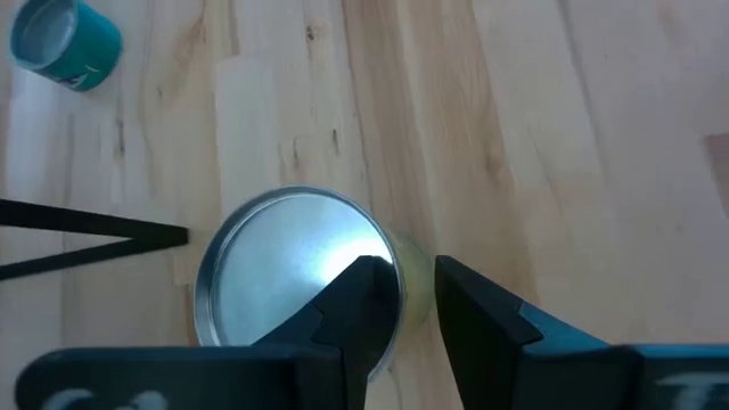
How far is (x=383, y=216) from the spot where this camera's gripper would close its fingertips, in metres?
0.10

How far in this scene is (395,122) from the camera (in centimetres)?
21.7

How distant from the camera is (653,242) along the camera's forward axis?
6.89 inches

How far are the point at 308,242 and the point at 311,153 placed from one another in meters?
0.11

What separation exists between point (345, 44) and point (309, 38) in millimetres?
27

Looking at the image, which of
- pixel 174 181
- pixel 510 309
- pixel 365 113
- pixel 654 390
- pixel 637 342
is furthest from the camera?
pixel 174 181

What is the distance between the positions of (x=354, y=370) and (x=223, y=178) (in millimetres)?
201

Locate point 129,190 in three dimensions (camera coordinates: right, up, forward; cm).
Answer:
(-16.9, 1.3, 25.8)

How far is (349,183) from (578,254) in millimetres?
127

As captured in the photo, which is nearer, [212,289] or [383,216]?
[212,289]

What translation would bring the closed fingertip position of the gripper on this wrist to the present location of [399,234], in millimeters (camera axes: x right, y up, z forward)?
(7, 5, 92)

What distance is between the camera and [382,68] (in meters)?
0.22

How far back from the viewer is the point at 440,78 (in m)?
0.21

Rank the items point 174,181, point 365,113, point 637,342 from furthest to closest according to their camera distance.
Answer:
point 174,181
point 365,113
point 637,342

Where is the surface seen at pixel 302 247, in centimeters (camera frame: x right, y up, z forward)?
(-2.2, -1.3, 12.5)

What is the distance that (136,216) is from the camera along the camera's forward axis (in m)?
0.25

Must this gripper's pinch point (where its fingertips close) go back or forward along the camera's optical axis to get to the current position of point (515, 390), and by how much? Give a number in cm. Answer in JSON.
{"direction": "back", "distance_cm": 5.0}

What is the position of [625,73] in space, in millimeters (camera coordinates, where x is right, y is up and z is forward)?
(134, 70, 189)

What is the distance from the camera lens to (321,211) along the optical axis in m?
0.12

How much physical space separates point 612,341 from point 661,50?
14.8 centimetres

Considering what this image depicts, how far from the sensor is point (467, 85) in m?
0.21

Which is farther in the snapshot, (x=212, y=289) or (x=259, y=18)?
(x=259, y=18)

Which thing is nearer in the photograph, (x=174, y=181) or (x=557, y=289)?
(x=557, y=289)

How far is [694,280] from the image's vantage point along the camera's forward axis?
16.8 cm

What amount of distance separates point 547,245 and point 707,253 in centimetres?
6.8

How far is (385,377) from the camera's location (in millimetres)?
197

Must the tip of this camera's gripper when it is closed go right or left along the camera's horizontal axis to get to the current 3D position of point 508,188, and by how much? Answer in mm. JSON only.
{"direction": "right", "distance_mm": 64}
